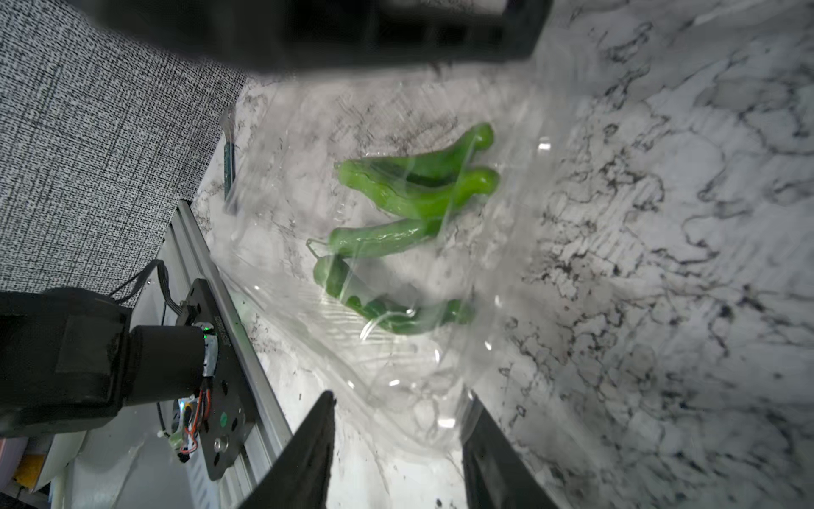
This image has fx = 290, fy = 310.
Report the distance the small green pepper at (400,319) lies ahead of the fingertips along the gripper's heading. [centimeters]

7 cm

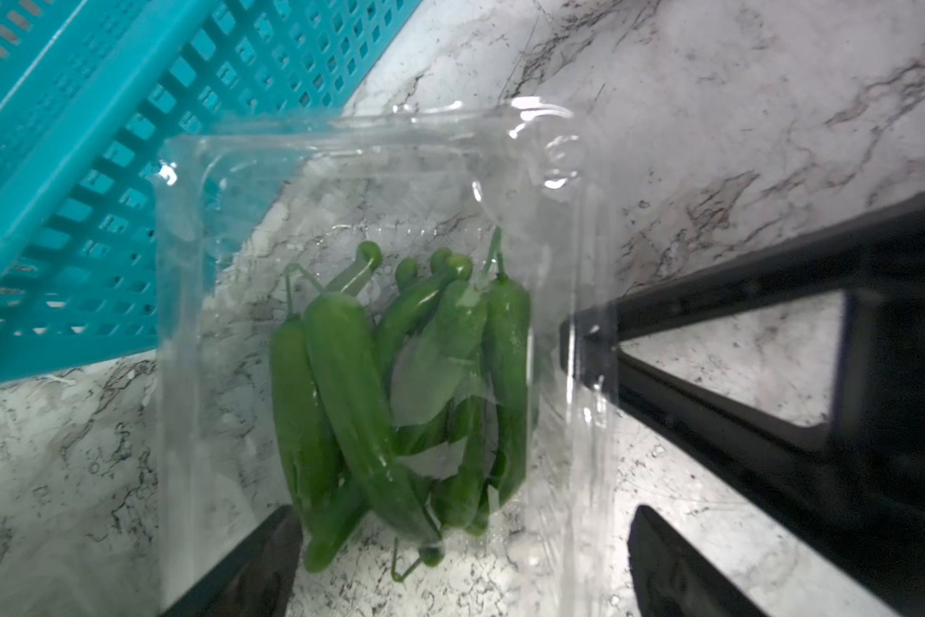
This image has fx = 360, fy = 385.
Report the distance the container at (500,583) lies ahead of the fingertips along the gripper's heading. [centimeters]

3 cm

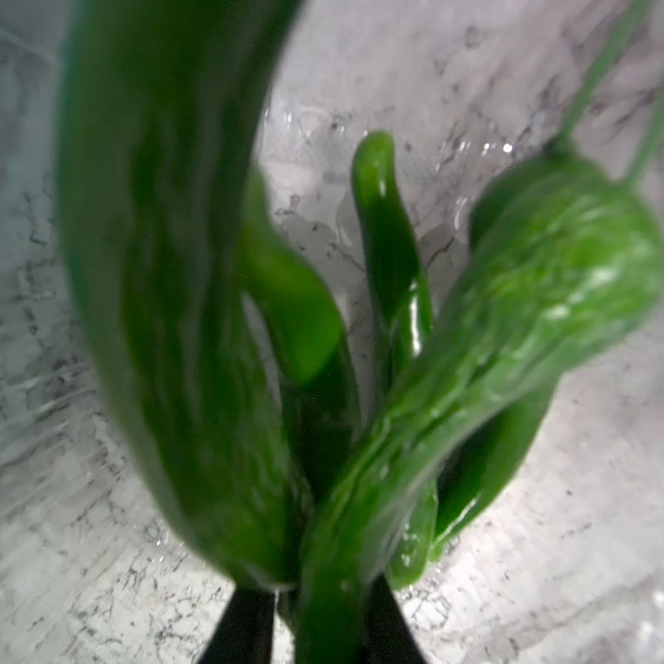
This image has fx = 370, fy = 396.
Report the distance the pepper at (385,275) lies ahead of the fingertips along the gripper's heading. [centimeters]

3 cm

